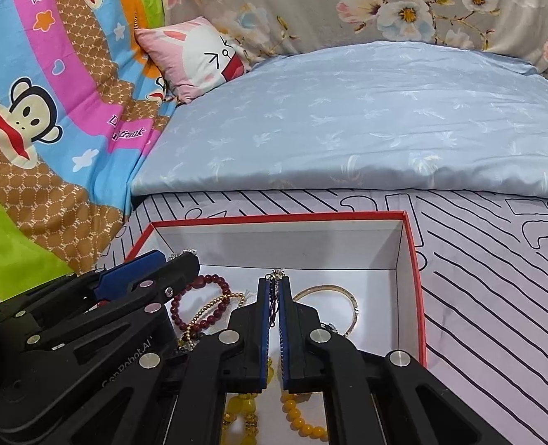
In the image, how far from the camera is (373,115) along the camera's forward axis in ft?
1.139

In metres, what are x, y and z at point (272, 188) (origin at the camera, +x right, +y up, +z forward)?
(-0.002, 0.042, 0.317)

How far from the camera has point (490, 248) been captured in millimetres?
175

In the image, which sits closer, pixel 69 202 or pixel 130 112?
pixel 69 202

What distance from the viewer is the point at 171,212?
1.177 ft

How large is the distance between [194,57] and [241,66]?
0.799 feet

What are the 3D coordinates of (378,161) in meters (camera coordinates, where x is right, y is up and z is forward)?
(0.115, 0.068, 0.259)

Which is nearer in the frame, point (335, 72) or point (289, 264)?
point (289, 264)

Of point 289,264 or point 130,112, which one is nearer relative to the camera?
point 289,264

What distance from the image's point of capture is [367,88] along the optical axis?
1.482 ft

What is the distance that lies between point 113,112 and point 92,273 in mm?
550

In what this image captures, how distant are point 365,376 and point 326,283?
153 millimetres

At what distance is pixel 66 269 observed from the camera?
0.319 m

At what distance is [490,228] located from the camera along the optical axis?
189mm

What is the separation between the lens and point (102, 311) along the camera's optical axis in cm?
7.6

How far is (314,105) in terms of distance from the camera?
1.402ft

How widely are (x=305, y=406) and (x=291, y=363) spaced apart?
10.8cm
